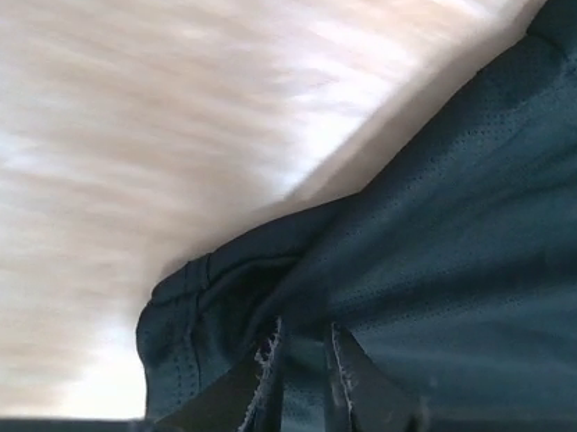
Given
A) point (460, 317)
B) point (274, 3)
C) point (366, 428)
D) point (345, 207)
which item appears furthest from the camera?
point (460, 317)

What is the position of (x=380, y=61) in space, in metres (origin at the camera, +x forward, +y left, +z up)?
(0.128, -0.021, 0.035)

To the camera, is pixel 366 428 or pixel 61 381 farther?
pixel 61 381

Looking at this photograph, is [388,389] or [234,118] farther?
[234,118]

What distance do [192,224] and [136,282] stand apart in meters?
0.021

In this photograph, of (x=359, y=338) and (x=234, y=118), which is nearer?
(x=234, y=118)

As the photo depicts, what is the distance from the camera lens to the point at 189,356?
5.60 inches

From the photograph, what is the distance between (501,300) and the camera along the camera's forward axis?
16.3 cm

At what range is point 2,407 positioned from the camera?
0.141 m

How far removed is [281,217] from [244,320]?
30 mm

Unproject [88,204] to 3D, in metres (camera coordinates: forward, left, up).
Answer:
(0.126, 0.045, 0.002)

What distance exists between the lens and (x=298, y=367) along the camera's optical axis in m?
0.155

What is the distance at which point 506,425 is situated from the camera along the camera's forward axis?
1.28 inches

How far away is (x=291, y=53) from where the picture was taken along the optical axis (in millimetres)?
123

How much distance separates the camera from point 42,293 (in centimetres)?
13.2

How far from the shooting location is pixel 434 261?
0.503ft

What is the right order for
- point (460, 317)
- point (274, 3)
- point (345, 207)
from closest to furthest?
point (274, 3) < point (345, 207) < point (460, 317)

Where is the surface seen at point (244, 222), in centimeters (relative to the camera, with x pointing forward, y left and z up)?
(13.6, 1.1, -0.2)

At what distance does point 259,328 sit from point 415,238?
0.049m

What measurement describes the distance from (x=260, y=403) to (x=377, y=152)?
73 mm

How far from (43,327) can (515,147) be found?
12.9 cm

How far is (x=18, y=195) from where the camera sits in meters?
0.122

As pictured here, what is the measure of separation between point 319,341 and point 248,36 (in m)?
0.082
